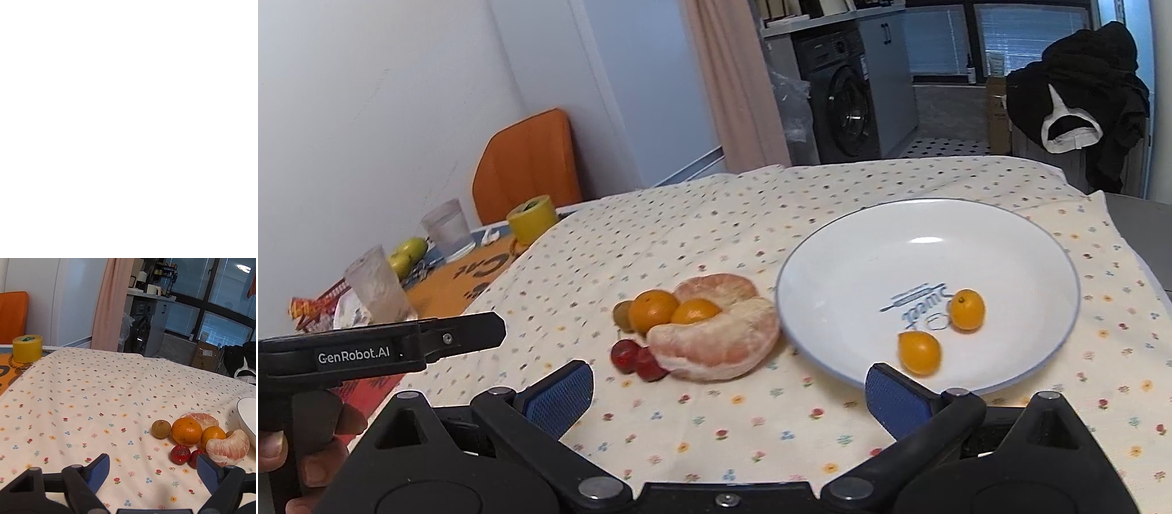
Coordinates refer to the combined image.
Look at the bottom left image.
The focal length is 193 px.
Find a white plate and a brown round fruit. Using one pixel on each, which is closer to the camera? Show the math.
White plate: at (251, 417), depth ~ 36.7 cm
Brown round fruit: at (161, 429), depth ~ 26.5 cm
Compare the depths: 26.5 < 36.7
Closer: brown round fruit
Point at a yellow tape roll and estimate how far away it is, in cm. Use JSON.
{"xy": [27, 348], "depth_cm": 35.3}
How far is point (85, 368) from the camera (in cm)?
39.8
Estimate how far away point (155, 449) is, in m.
0.256
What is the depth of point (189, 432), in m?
0.255
